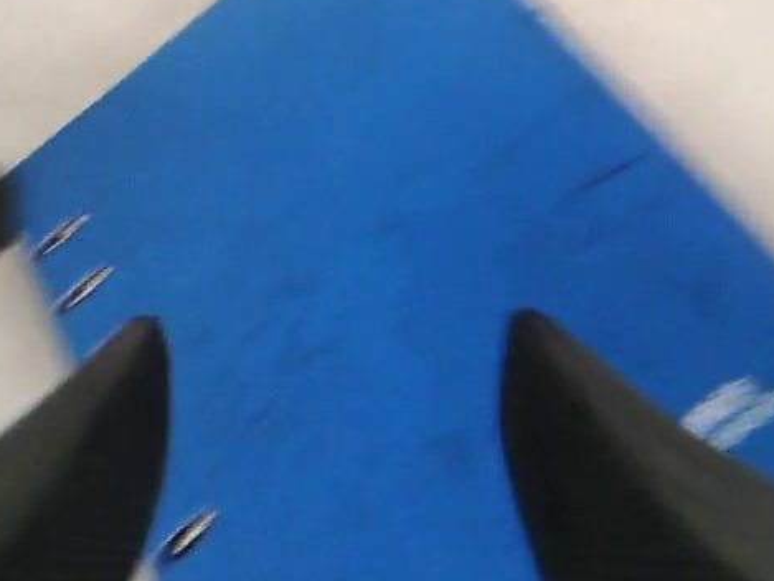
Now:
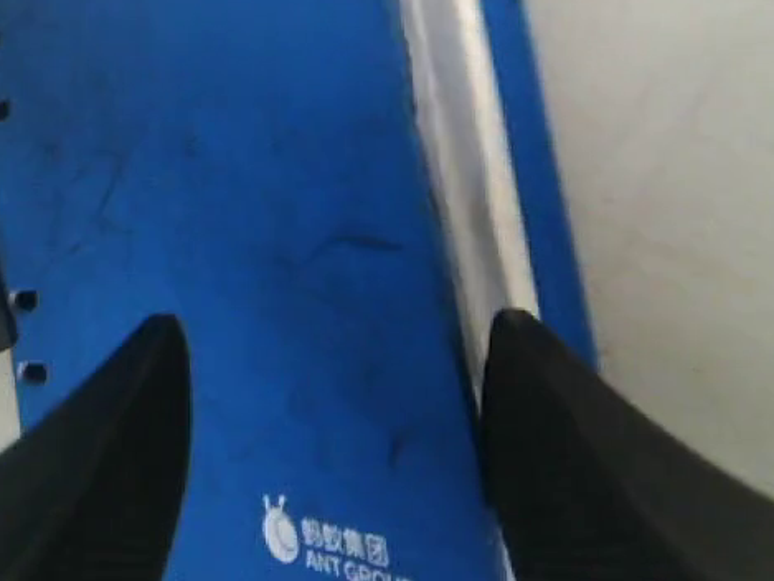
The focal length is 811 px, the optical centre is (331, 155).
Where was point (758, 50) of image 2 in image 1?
[669, 115]
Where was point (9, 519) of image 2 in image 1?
on the gripper
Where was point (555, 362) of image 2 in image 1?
on the gripper
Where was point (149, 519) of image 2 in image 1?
on the gripper
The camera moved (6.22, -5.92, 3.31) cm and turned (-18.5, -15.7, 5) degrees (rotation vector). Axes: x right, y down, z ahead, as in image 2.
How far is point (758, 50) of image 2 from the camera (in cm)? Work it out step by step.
Match in image 1: (669, 115)
Lens distortion: small
Corrected for the turn = (669, 115) rotated by (18.5, 15.7, -5) degrees = (1001, -249)
Shift in y = -249 - 50 = -299 px
Pixels from centre = -249 - 155 = -404 px
Depth = (focal length × move down - pixels from centre × move ahead) / shift = (811 × (-5.92) - (-404) × 3.31) / (-299) = (-4801.12 - (-1337.24)) / (-299) = -3463.88 / (-299) = 11.6 cm
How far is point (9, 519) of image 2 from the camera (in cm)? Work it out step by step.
Match in image 1: it moves with the camera, so can't triangulate
Depth by eye ≈ 6.9 cm
